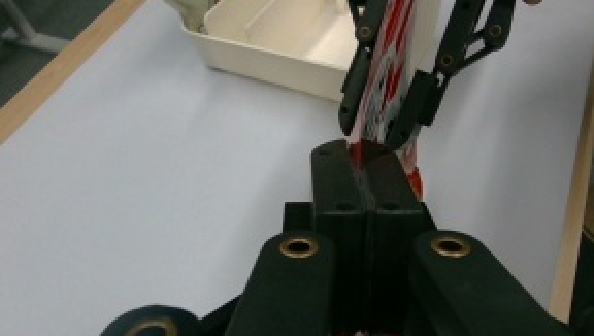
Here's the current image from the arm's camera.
sensor-to-point at 38,5 distance - 203.2cm
the point at 157,283 z-depth - 33.5cm
the point at 320,260 z-depth - 7.5cm
